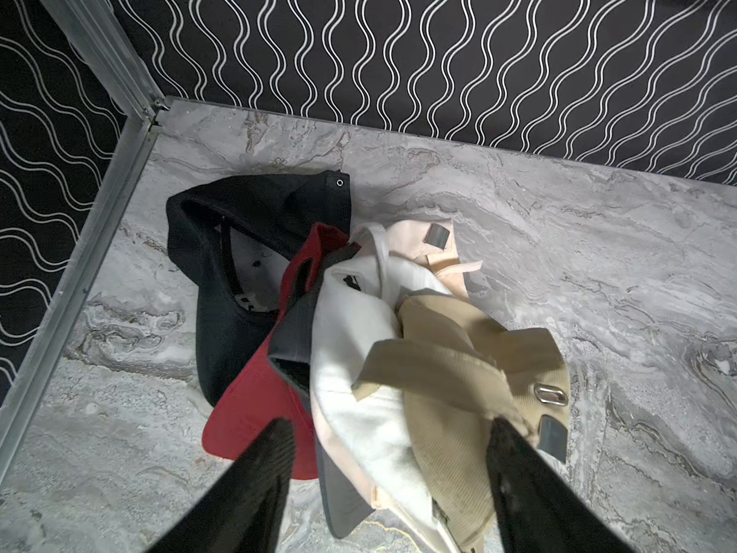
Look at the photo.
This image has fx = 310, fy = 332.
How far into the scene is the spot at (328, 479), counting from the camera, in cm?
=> 23.6 centimetres
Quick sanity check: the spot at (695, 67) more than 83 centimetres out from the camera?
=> no
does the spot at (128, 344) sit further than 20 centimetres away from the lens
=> yes
